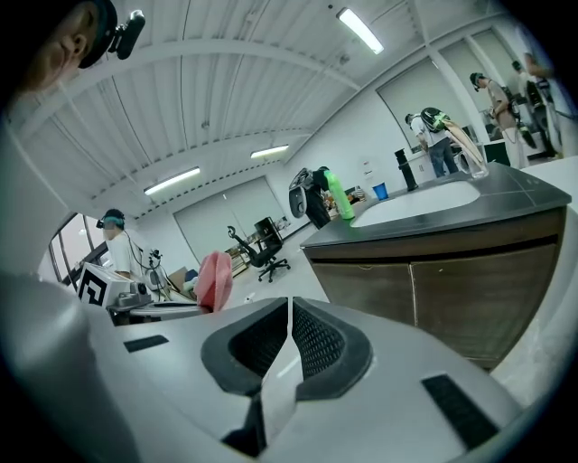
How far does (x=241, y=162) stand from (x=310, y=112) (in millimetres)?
2424

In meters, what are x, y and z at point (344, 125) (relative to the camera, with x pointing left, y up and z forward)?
(-1.460, 2.858, 3.002)

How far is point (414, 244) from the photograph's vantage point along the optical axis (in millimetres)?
242

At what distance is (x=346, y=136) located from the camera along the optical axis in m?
3.124

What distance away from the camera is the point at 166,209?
326.4 cm

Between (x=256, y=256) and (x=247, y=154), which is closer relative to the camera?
(x=256, y=256)

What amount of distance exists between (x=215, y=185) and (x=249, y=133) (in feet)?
7.173

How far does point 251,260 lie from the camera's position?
2.316 meters

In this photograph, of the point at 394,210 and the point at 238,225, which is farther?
the point at 238,225

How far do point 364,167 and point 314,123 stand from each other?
6.667ft

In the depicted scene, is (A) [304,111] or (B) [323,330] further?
(A) [304,111]

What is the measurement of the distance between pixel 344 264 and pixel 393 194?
0.457 metres

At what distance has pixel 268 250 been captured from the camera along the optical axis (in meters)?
2.360

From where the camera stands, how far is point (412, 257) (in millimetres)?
263

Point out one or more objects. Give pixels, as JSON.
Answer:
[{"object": "cabinet doors", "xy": [442, 288]}]

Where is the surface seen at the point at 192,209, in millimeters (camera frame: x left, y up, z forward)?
(3015, 692, 3711)

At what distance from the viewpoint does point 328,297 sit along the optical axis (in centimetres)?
61.5

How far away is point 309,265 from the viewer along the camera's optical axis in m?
2.136
